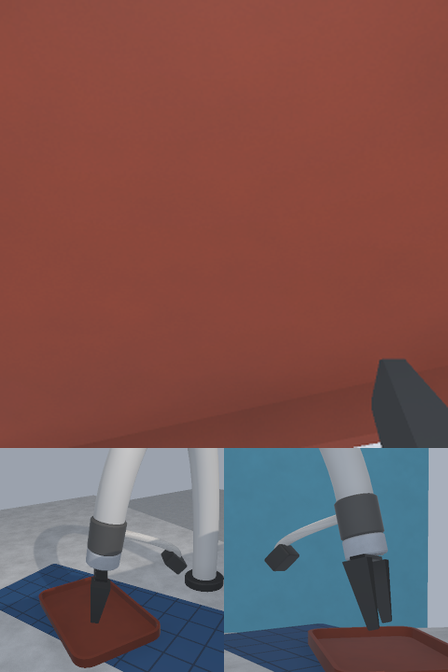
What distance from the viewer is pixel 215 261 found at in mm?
185

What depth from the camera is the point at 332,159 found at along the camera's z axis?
160mm

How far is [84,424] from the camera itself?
24.5 centimetres

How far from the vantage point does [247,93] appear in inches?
5.78

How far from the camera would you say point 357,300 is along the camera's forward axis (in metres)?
0.196
